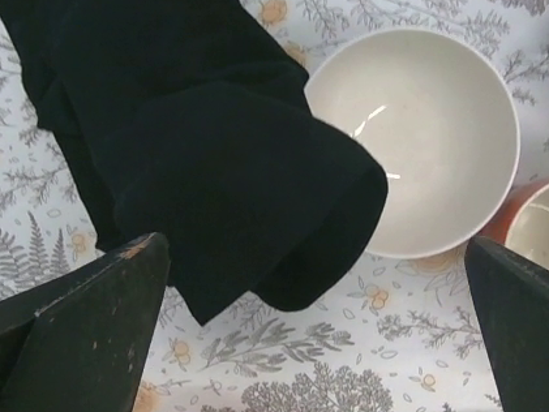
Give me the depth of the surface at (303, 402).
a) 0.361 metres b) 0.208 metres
a
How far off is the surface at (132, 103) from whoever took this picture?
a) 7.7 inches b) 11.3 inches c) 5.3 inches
b
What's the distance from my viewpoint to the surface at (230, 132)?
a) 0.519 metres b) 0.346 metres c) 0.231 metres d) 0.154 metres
c
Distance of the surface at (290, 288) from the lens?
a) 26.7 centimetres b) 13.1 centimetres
a
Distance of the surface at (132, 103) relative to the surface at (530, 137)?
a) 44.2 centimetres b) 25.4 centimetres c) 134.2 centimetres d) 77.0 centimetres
b
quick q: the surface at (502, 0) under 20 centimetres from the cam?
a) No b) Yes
a
